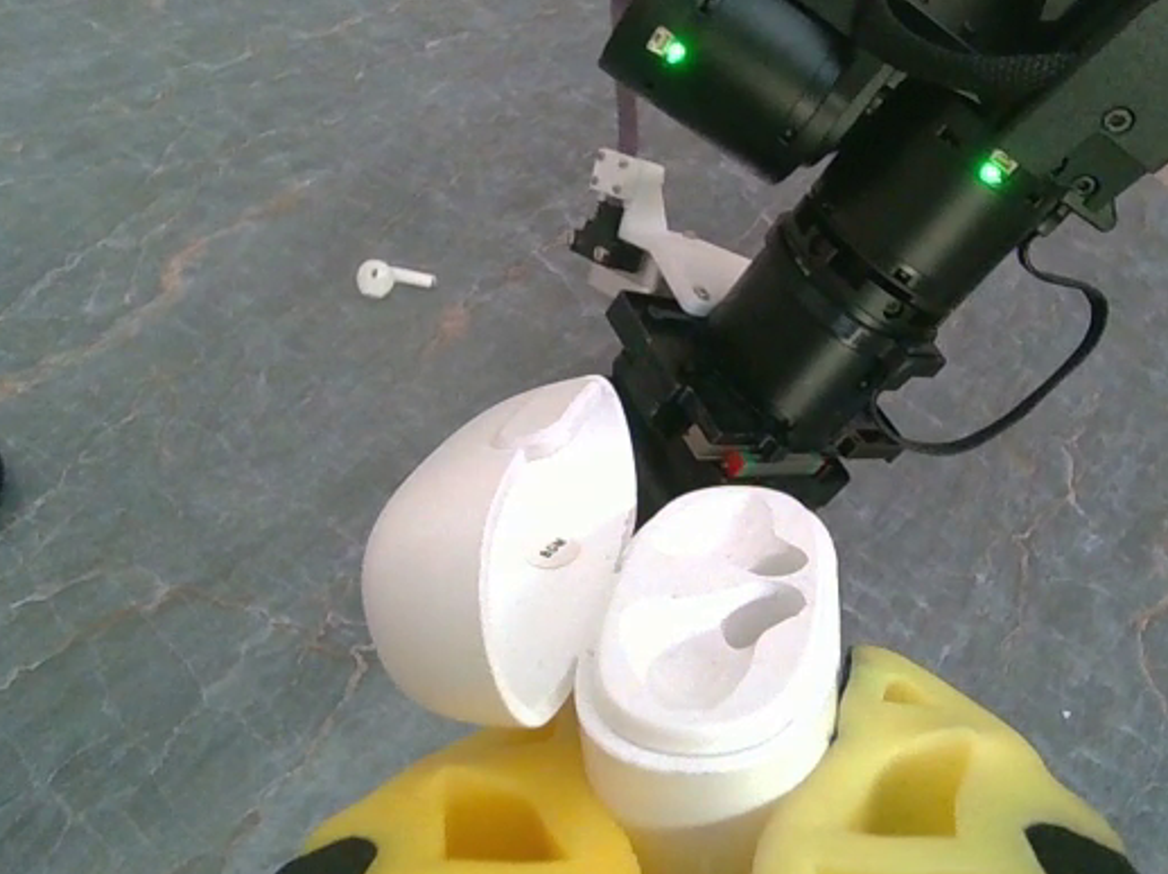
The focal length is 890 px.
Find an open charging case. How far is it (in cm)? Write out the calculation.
Position in the image: (715, 631)
Edges: (409, 476), (827, 741)
Size in pixels = sqrt((827 - 409)^2 + (741 - 476)^2) = 495 px
True size: about 3.9 cm
Distance = focal length * true size / size in pixels = 890 * 3.9 / 495 = 7.0 cm
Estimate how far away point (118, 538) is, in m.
0.295
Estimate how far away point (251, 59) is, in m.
0.456
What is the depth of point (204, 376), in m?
0.340
